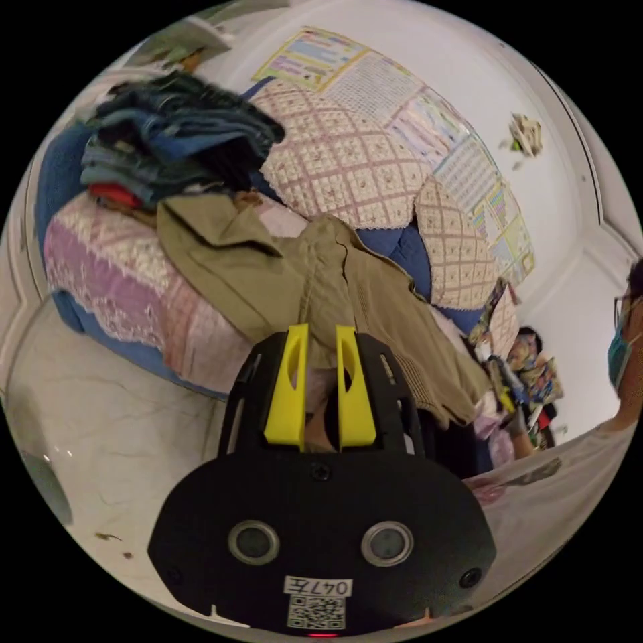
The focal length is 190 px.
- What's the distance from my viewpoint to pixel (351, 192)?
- I'd estimate 123.8 cm.
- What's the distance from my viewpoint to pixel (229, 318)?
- I'd estimate 46.3 cm.
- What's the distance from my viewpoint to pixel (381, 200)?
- I'd estimate 132.4 cm.
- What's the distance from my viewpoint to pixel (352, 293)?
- I'd estimate 87.4 cm.
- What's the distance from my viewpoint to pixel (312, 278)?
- I'd estimate 69.9 cm.
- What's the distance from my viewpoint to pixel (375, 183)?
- I'd estimate 124.7 cm.
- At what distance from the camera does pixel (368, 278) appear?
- Around 113.9 cm.
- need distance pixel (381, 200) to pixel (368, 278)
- That's roughly 79.7 cm.
